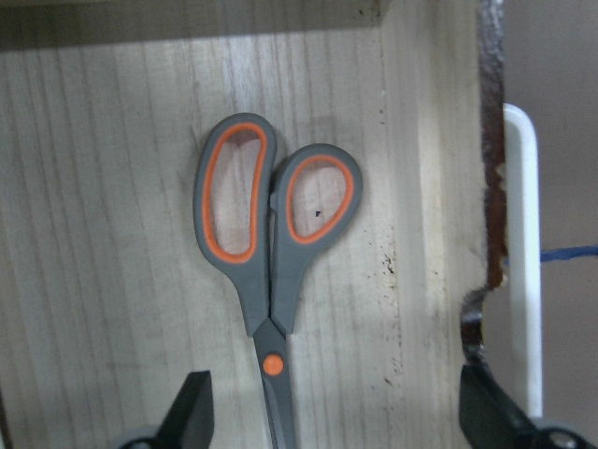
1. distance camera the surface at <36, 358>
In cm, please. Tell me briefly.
The distance from the camera to the surface at <36, 358> is 20.7cm.
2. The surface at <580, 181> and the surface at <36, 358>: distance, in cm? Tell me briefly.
The 3D distance between the surface at <580, 181> and the surface at <36, 358> comes to 37.8cm.
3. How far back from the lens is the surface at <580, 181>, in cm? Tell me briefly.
From the viewpoint of this photo, the surface at <580, 181> is 33.4cm away.
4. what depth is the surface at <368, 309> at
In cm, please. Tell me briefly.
Seen from the camera, the surface at <368, 309> lies at a depth of 22.4cm.
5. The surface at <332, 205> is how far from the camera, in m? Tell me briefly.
The surface at <332, 205> has a depth from the camera of 0.216m.
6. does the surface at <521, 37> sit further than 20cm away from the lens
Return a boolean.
true
